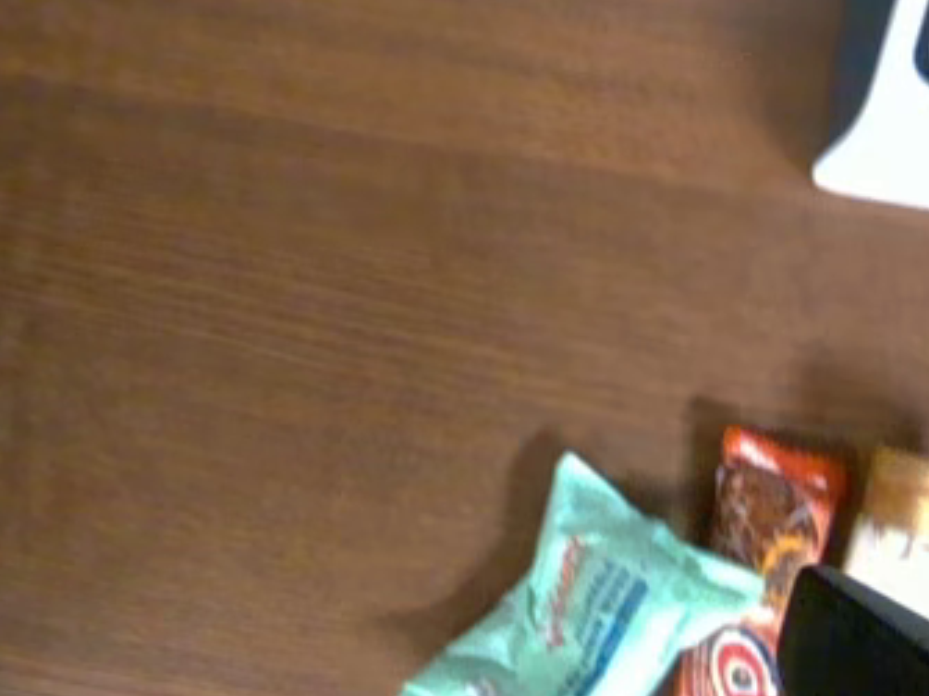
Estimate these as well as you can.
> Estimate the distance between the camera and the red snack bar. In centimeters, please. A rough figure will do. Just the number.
36
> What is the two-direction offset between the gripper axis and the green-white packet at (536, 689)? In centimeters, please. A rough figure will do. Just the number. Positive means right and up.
7, -21
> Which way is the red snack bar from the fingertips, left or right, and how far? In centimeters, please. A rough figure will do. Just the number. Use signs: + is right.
17
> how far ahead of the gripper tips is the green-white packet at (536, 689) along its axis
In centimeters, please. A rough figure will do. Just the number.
18
